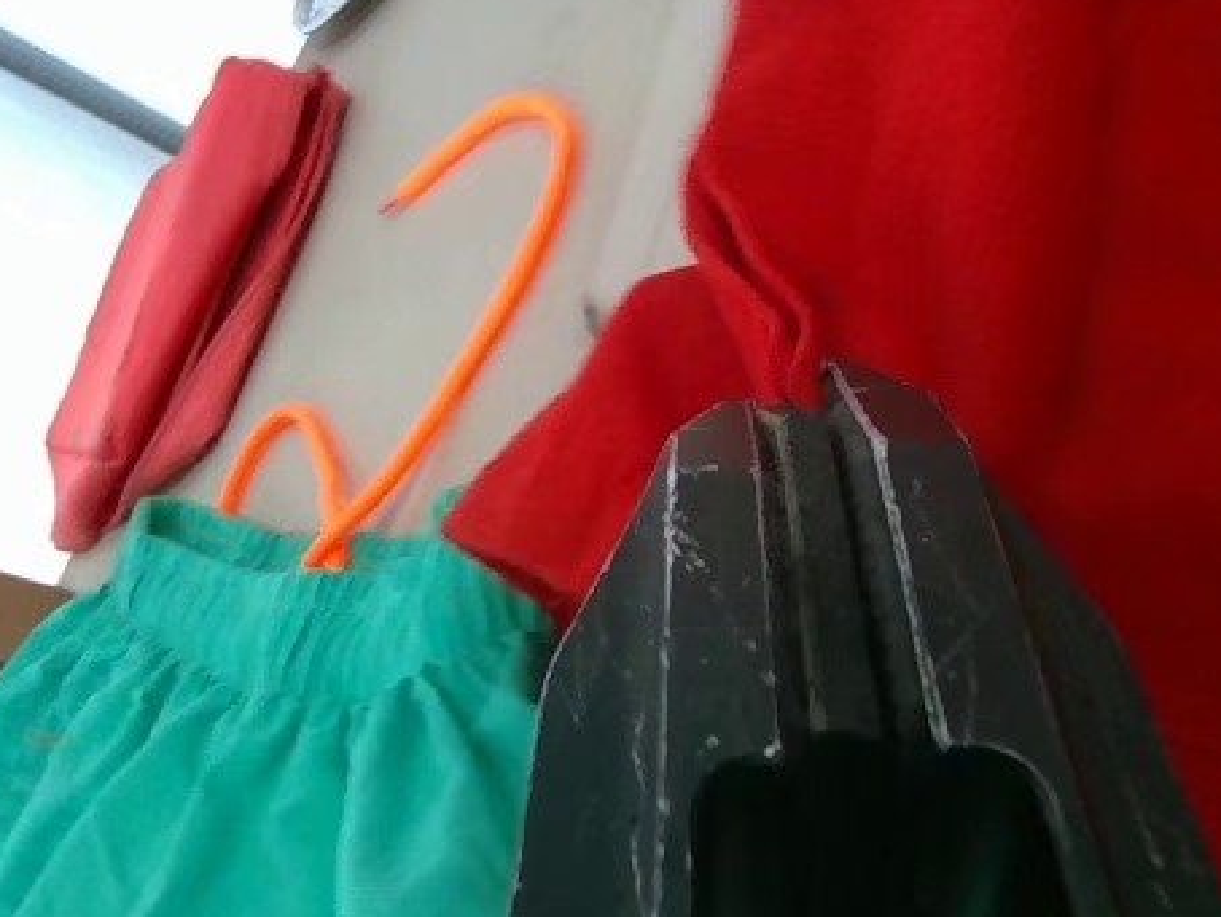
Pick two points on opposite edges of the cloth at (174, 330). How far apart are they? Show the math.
Physical size ≈ 21.9 cm
Endpoints: (86, 546), (282, 69)
Size in pixels = √((282 − 86)² + (546 − 69)²) = 516 px
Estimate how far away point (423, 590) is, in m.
0.181
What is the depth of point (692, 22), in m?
0.240
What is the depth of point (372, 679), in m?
0.187
